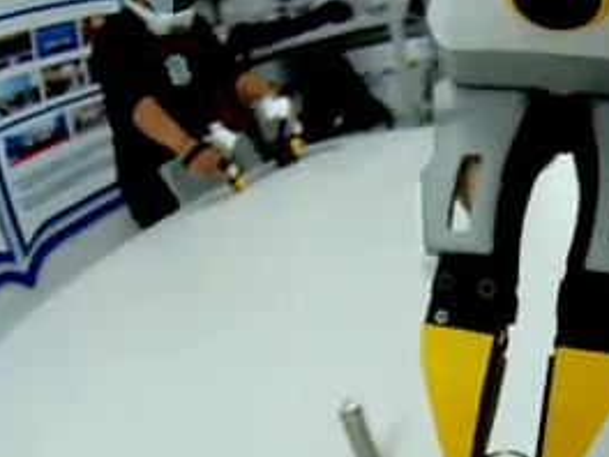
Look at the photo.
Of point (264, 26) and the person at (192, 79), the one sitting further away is point (264, 26).
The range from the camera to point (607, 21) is 4in.
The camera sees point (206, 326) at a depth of 23in.
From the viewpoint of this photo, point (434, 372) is 5in away.
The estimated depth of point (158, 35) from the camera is 56in.
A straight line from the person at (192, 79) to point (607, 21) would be 61in long.
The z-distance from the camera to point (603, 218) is 5in.
